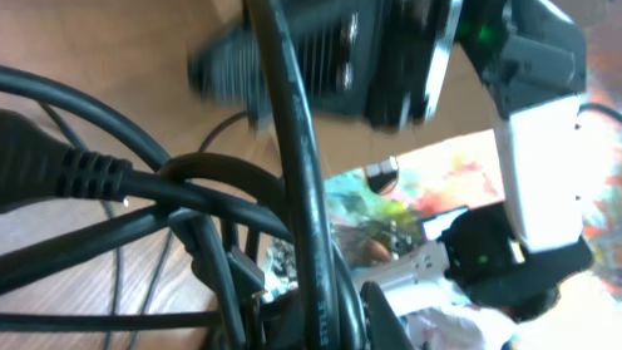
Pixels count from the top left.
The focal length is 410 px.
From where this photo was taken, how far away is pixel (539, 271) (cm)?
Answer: 37.8 cm, roughly.
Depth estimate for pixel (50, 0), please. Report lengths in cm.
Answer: 47.7 cm, roughly.
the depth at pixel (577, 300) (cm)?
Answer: Approximately 262.5 cm.
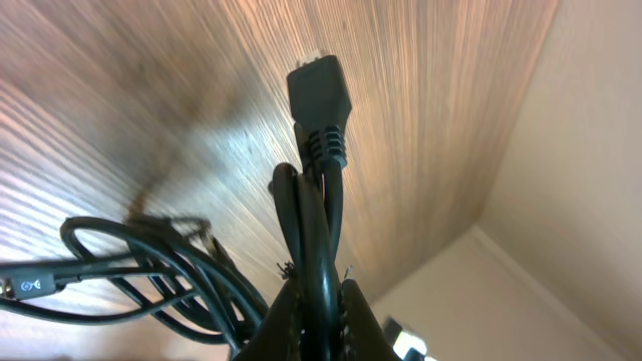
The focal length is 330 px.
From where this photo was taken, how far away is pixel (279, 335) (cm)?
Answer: 6.2 cm, roughly.
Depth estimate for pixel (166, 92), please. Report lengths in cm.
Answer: 21.8 cm, roughly.
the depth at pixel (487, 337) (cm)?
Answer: Approximately 85.5 cm.
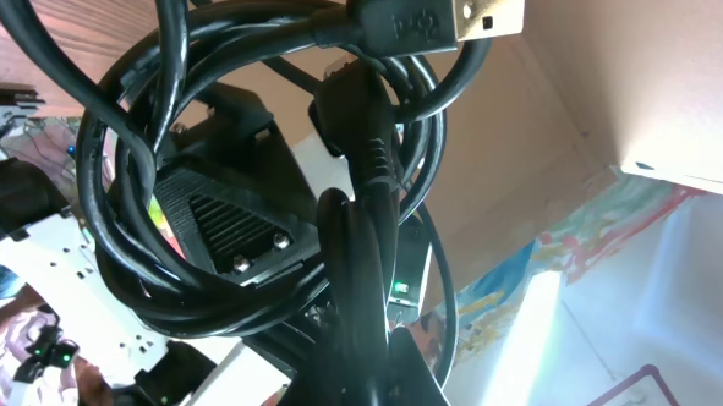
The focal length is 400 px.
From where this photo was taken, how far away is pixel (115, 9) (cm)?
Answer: 47.9 cm, roughly.
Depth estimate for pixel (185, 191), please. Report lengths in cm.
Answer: 15.4 cm, roughly.
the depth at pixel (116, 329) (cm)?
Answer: Approximately 42.7 cm.
